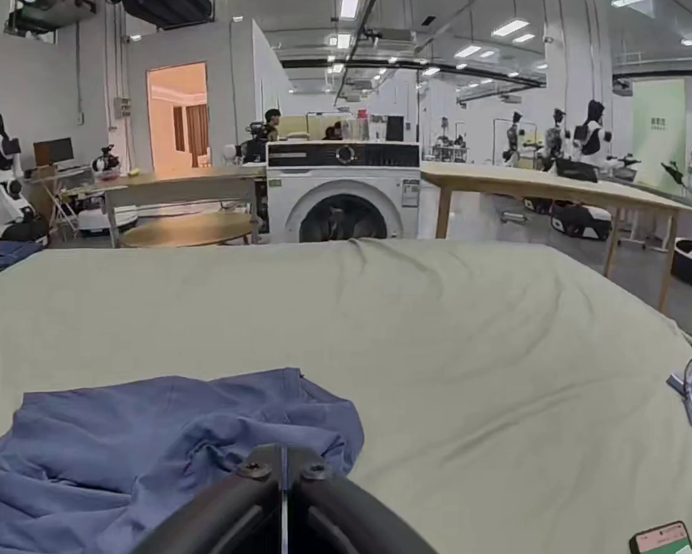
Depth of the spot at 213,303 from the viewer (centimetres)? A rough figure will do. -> Close to 61 centimetres.
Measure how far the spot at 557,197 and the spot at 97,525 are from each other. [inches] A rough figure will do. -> The distance is about 67 inches.
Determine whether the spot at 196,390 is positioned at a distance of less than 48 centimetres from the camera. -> yes
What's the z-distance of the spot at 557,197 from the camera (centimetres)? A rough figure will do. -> The depth is 137 centimetres.
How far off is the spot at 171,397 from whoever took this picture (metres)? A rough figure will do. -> The camera is 0.34 metres from the spot at 171,397.
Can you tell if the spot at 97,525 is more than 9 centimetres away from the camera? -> yes
